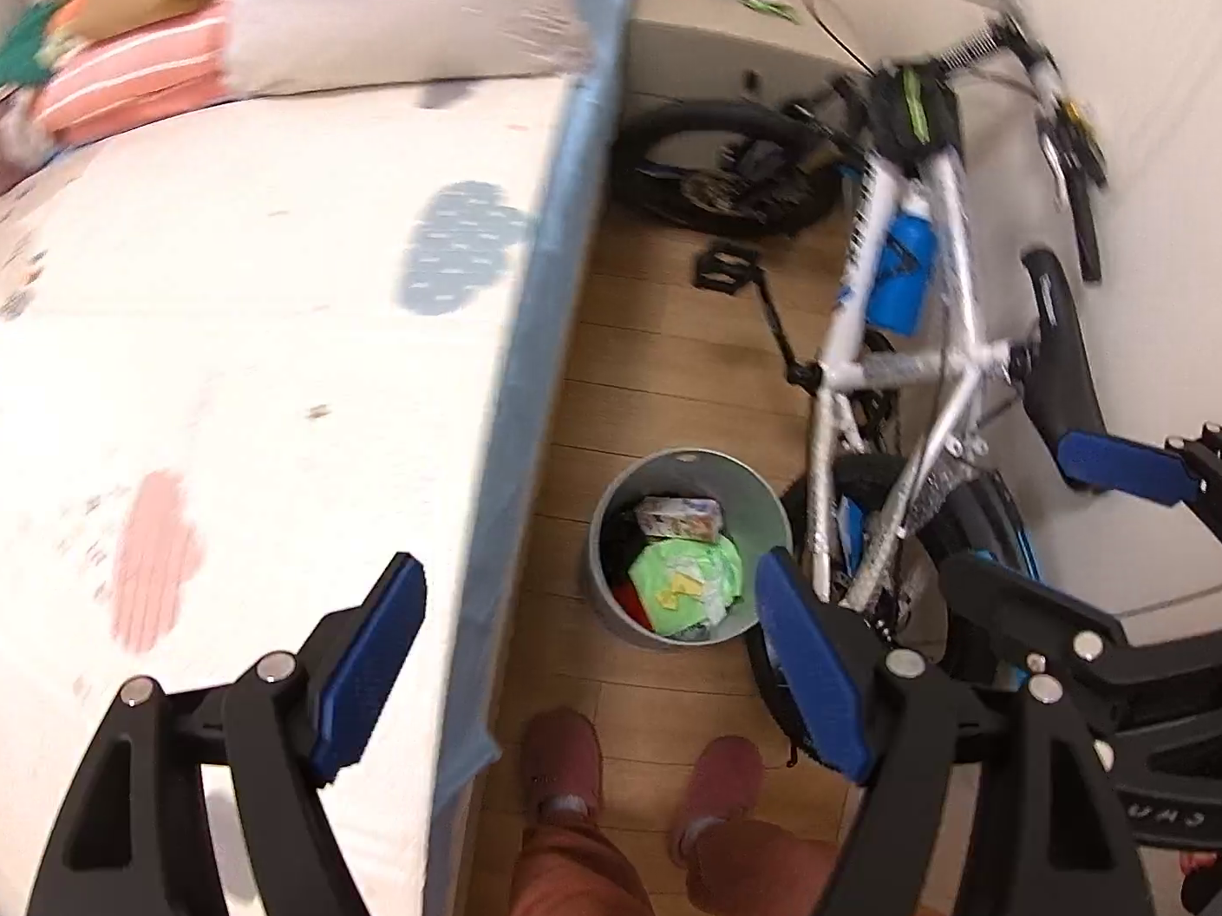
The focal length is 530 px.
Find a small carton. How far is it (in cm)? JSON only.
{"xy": [678, 519], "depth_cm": 74.1}
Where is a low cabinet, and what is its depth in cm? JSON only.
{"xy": [717, 50], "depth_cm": 68.6}
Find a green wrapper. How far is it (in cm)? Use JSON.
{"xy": [687, 575], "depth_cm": 73.1}
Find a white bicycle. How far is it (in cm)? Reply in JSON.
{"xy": [911, 369], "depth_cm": 51.5}
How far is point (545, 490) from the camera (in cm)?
84.9
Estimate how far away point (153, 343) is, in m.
0.39
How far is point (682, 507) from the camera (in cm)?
73.8
